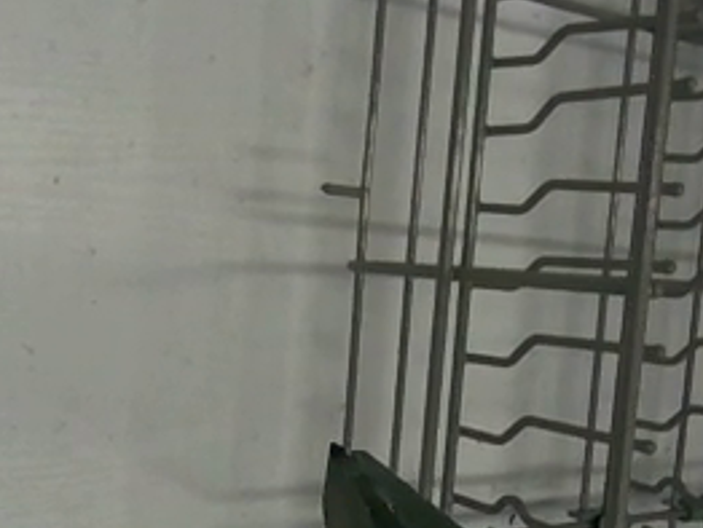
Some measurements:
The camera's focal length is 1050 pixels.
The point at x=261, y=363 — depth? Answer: 41.3 cm
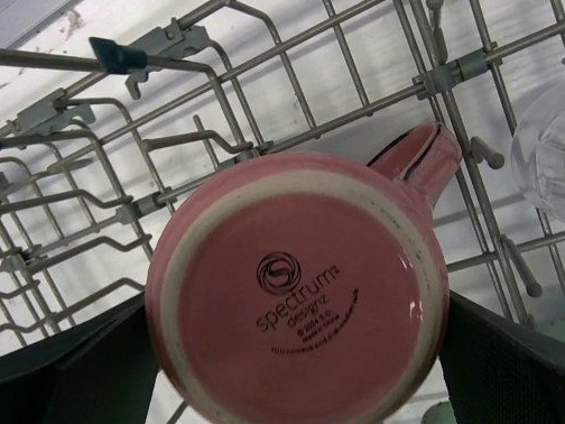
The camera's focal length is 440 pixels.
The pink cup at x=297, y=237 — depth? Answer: 11.8 cm
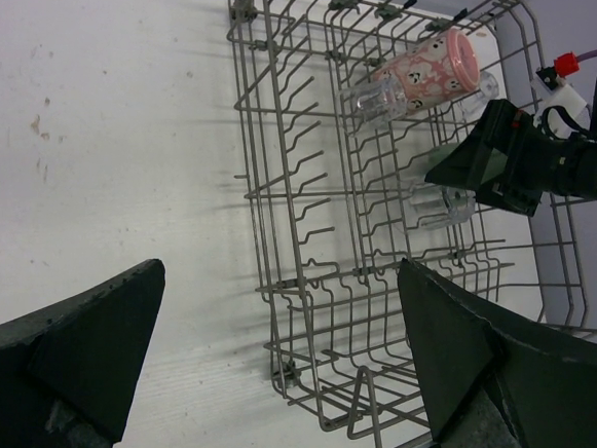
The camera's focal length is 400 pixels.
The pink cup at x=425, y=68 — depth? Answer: 51.2 cm
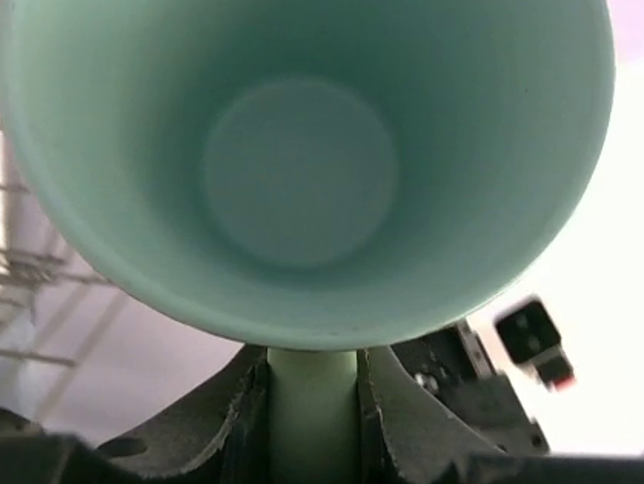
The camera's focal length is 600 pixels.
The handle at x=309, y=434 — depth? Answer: 11.5 cm
